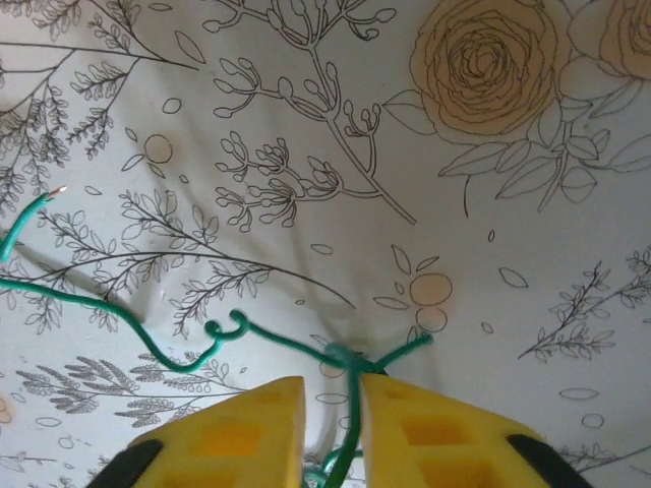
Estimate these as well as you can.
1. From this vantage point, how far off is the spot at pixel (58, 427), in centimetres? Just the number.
15.8
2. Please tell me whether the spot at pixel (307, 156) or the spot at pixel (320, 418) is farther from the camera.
spot at pixel (320, 418)
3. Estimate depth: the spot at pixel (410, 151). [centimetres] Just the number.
11.2
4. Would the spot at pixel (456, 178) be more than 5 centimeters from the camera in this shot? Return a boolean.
True
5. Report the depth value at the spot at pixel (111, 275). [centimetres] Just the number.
13.5
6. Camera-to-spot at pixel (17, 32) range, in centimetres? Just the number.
11.7
